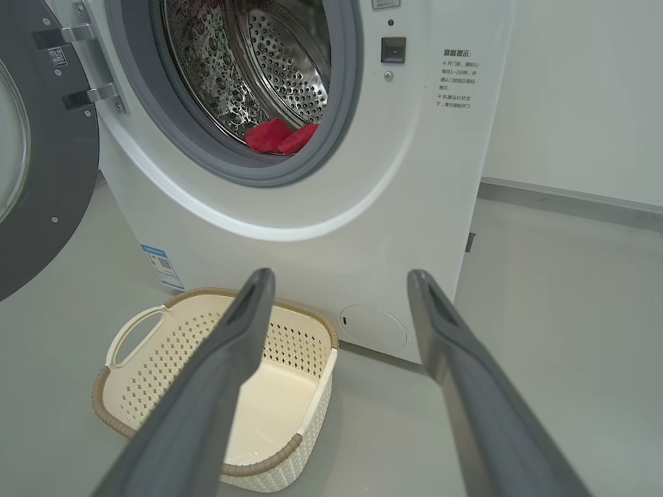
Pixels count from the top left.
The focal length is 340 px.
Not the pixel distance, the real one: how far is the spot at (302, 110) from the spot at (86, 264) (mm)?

Estimated: 639 millimeters.

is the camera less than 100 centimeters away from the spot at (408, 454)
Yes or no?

yes

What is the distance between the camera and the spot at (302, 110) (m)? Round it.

0.71 meters from the camera.

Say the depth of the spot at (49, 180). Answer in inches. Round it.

16 inches, roughly.

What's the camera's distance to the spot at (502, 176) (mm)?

Somewhere near 878 millimeters.

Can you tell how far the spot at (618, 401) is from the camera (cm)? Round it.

Approximately 49 centimeters.

